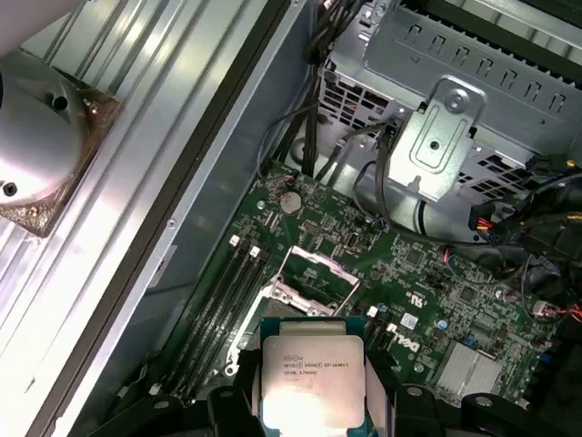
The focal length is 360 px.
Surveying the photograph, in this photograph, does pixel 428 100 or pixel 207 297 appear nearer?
pixel 428 100

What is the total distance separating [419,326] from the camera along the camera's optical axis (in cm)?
32.3

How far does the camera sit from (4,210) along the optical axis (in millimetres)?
354

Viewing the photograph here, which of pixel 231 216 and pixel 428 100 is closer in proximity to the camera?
pixel 428 100

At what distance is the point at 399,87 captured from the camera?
260 mm

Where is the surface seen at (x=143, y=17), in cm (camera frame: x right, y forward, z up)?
(-15.4, 37.0, 21.3)

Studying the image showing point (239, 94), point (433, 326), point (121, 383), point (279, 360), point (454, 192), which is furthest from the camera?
point (454, 192)

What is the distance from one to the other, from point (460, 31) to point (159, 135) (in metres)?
0.280

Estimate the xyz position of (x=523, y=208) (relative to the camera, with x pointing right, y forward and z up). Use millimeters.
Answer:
(161, 247, 10)

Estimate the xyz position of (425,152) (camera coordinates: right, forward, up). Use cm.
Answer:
(9.5, 25.3, 5.0)

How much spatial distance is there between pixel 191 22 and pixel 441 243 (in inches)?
12.92

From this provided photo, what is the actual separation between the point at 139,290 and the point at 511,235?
23.8 cm

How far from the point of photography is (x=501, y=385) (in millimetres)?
317

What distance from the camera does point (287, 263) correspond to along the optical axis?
1.087 feet

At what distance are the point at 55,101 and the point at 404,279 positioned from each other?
0.366m

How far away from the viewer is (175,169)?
7.40 inches

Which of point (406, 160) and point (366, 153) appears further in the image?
point (366, 153)

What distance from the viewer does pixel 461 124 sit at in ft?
0.836

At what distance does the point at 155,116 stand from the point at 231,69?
201mm

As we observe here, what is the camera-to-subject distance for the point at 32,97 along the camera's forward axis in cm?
30.4

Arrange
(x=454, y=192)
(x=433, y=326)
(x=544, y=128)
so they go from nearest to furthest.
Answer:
(x=544, y=128), (x=433, y=326), (x=454, y=192)

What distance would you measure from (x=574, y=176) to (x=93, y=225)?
406 mm

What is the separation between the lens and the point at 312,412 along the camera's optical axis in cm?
14.3
